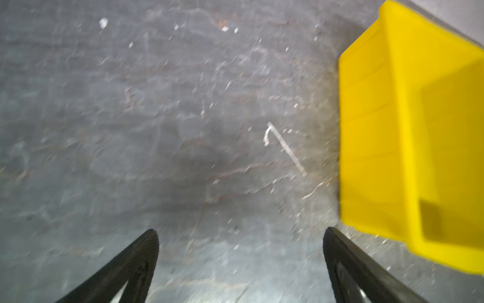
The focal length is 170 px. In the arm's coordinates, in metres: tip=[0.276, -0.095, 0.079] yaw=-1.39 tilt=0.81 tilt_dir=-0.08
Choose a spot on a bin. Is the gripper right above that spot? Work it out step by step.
Bin: pixel (412, 70)
Spot straight below the gripper: (220, 228)
Error right in the image: about 0.280 m
Error up in the image: about 0.199 m
Image right, in the arm's axes = (cos(yaw), sin(yaw)) = (cos(-1.39), sin(-1.39)) = (0.180, -0.984)
Image up, in the arm's axes = (-sin(yaw), cos(yaw)) = (0.984, 0.180)
Move = error right * image right + error up * image up = 0.280 * (0.180, -0.984) + 0.199 * (0.984, 0.180) = (0.246, -0.240) m
New position = tip + move = (0.276, -0.095) + (0.246, -0.240) = (0.522, -0.335) m
Distance to move = sqrt(0.246^2 + (-0.240)^2) = 0.344 m
Lined up (within 0.02 m)? 0.344 >= 0.02, so no
